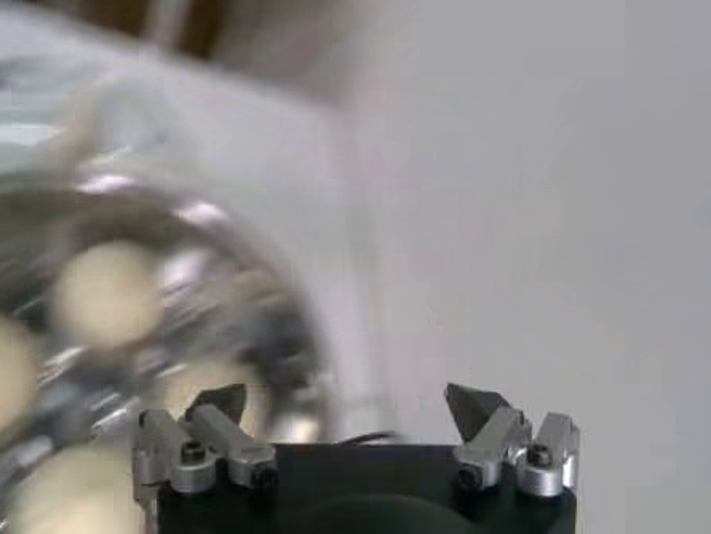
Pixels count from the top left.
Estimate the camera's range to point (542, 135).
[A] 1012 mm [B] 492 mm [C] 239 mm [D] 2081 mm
B
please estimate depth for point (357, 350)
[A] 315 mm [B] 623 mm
B
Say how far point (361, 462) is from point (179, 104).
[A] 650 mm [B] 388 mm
A
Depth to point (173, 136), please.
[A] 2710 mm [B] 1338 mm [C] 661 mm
C
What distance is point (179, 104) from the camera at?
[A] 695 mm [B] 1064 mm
A
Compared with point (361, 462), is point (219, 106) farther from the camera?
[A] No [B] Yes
B
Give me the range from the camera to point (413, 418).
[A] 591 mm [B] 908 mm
A
